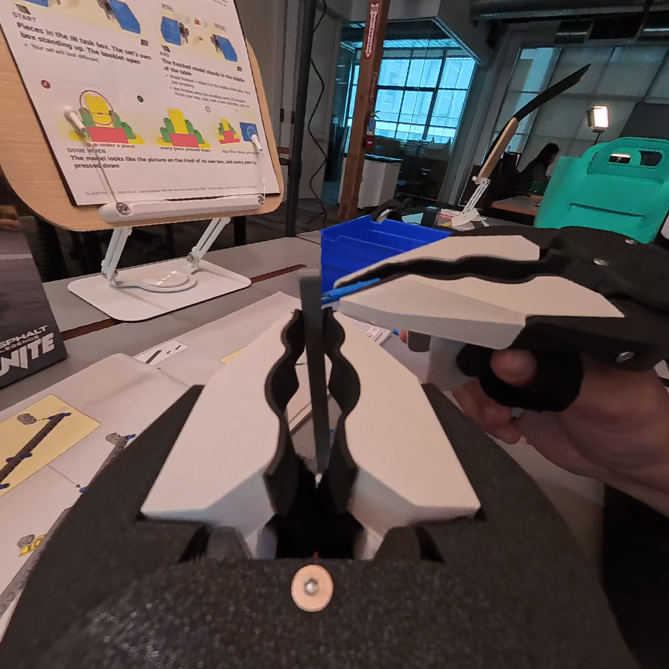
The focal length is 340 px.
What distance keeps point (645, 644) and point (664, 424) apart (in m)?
0.119

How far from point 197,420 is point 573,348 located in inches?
5.01

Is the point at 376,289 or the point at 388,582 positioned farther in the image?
the point at 376,289

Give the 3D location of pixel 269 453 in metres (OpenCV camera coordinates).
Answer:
(-0.015, 0.027, 0.073)

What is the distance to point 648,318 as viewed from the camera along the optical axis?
12.9 cm

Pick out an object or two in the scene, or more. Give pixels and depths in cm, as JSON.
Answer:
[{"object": "open instruction booklet", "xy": [4, 453], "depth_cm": 22.1}, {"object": "long dark grey beam", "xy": [315, 388], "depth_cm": 15.2}, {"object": "blue bin", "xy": [368, 245], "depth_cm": 48.6}, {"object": "small blue pin", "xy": [350, 290], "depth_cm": 12.9}, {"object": "wooden stand", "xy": [270, 138], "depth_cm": 51.4}]

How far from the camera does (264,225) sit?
12.668ft

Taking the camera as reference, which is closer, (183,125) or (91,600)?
(91,600)

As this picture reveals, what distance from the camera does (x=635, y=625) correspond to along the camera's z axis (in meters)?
0.178

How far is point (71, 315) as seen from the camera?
39.8 centimetres

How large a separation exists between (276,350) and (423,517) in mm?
66

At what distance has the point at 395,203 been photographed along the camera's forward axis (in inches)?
33.68

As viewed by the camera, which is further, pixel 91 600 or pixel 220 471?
pixel 220 471

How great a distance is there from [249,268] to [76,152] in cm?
32.6

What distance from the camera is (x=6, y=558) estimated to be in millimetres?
167

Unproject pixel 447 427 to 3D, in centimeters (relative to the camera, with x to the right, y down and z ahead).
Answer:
(2.7, 2.3, 8.3)

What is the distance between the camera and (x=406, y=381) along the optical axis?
0.322 feet

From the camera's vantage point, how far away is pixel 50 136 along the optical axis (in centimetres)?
30.3
